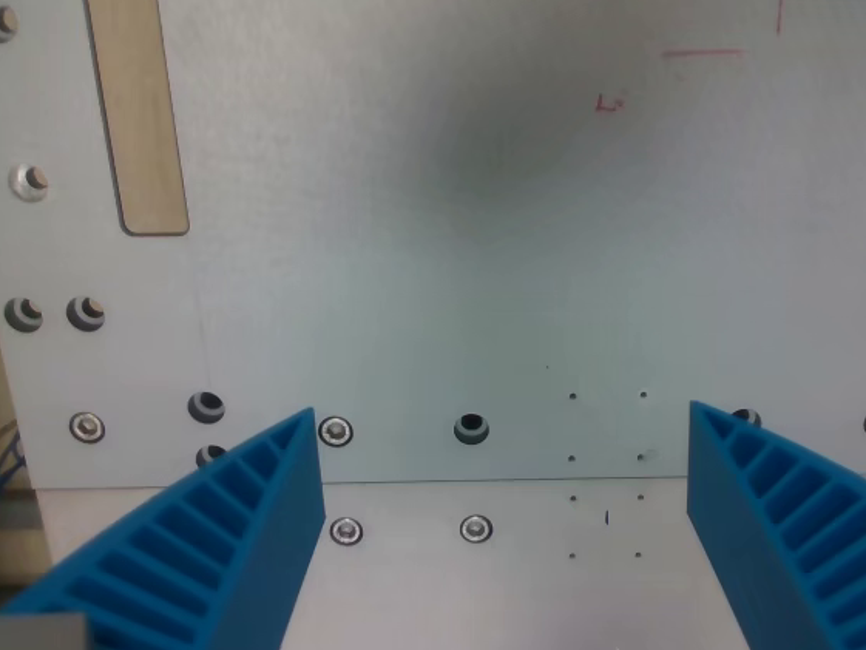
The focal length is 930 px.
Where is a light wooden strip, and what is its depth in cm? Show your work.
Pixel: (139, 104)
Edges: (103, 112), (172, 102)
Size in the image = √((172 − 103)² + (112 − 102)²) = 70 px
Actual size ≈ 3.1 cm
Distance = focal length × actual size / size in the image = 930 × 3.1 / 70 = 41.2 cm
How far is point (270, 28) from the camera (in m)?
0.405
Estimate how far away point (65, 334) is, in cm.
46.0
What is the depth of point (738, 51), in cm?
41.0
